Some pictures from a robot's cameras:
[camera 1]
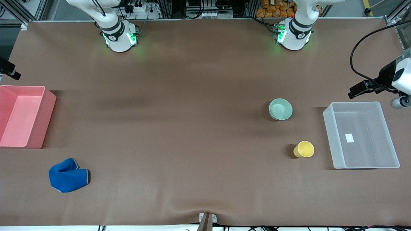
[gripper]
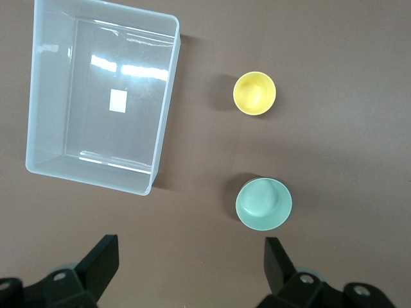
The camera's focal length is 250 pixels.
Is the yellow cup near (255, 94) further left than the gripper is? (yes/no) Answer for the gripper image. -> No.
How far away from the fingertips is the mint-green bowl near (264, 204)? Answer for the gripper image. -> 17.3 inches.
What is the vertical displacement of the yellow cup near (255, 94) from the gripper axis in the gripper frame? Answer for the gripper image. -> 6.4 inches up.
